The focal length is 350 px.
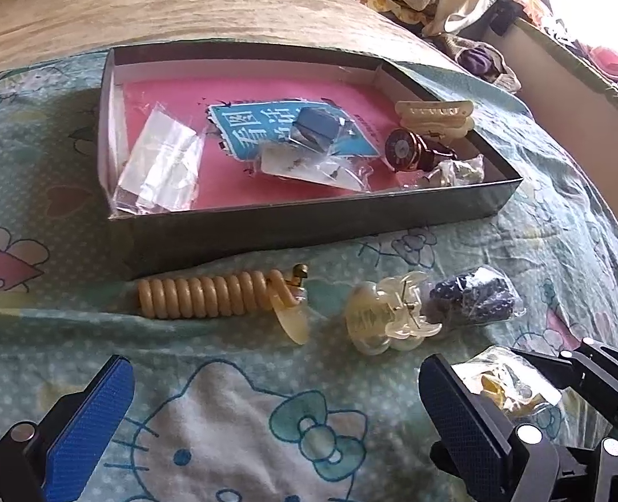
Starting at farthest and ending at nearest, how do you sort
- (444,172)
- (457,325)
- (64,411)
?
(444,172)
(457,325)
(64,411)

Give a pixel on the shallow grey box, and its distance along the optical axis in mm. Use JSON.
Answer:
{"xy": [314, 225], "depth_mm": 171}

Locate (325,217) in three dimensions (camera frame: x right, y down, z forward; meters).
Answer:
(0.008, -0.016, 0.169)

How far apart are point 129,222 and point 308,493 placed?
12.7 centimetres

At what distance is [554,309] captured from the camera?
0.760 ft

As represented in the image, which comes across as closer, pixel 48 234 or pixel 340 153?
pixel 48 234

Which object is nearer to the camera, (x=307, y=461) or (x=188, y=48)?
(x=307, y=461)

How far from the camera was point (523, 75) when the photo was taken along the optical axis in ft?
4.704

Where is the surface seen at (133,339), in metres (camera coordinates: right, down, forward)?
(-0.070, 0.036, 0.126)

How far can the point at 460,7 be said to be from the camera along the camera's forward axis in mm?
1297

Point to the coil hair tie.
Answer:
[206,293]

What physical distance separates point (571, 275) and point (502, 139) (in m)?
0.210

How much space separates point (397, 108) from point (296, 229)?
208mm

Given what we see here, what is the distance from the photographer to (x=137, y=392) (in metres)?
0.118

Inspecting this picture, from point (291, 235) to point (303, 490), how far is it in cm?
11.5

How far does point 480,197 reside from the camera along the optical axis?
0.767 ft

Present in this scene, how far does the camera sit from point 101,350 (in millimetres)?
120

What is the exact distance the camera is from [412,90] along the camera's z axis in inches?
13.60

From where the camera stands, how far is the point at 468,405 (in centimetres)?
8.1
